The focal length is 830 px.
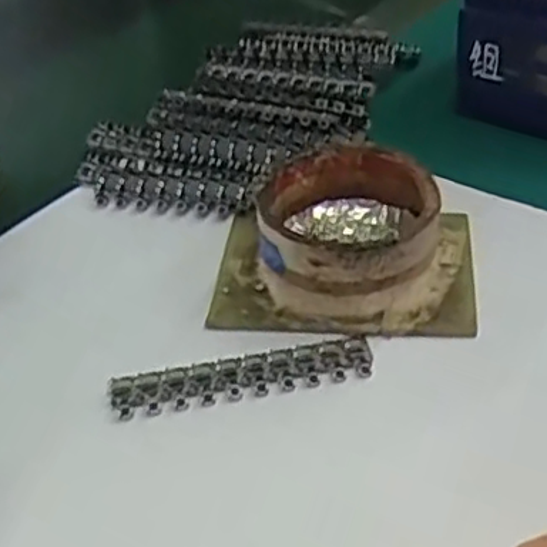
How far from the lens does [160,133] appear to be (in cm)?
48.4

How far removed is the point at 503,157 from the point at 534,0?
3.84 inches

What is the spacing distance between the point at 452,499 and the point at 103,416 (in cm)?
14.4

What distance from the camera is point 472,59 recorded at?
485 millimetres

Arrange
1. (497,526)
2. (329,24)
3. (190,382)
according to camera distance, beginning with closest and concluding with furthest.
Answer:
(497,526) → (190,382) → (329,24)

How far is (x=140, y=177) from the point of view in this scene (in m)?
0.458

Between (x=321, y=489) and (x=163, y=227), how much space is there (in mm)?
166

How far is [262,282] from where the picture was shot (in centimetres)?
39.5

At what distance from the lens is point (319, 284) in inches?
14.32

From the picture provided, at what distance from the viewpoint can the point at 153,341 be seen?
0.381 meters

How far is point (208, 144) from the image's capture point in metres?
0.472

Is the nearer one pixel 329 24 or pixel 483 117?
pixel 483 117

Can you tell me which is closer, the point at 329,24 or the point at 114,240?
the point at 114,240

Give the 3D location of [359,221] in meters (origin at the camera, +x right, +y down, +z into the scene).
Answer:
(0.044, -0.026, 0.420)

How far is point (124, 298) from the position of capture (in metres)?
0.398

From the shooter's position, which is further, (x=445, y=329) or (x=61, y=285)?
(x=61, y=285)

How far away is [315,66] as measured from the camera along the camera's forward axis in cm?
53.5

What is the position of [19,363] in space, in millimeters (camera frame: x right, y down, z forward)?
(-108, 39, 371)

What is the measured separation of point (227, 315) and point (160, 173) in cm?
12.1

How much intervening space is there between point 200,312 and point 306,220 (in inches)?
2.83

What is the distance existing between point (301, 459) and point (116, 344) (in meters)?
0.100

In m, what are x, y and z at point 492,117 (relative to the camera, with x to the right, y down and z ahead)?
(0.134, -0.095, 0.499)

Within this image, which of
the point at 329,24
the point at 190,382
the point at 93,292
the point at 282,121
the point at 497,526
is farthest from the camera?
the point at 329,24
